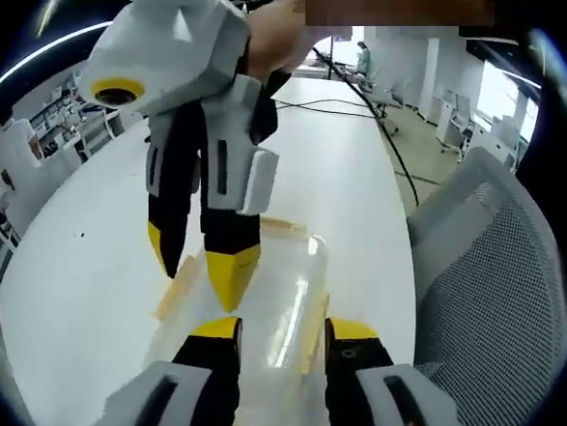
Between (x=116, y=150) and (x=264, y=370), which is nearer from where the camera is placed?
(x=264, y=370)

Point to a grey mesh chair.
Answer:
[490, 274]

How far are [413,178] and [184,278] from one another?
2.244m

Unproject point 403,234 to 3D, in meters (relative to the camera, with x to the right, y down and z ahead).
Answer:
(0.177, 0.029, 0.265)

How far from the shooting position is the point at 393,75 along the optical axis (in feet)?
7.496

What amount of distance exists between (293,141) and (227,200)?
1.381 ft

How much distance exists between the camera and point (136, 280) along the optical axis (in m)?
0.212

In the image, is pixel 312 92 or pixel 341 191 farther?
pixel 312 92

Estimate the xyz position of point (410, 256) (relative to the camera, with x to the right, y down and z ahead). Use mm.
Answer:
(173, 57, 237)

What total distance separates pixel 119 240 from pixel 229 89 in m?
0.327

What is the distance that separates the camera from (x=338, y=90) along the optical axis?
1.051m

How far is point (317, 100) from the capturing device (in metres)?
0.800

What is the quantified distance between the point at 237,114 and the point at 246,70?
0.026 m

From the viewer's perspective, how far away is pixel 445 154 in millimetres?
2328

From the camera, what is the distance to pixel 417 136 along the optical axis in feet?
8.786

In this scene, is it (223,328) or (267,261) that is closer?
(223,328)

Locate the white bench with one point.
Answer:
(85, 274)

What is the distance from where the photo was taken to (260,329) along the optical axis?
180 mm

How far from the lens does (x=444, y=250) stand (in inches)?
8.81
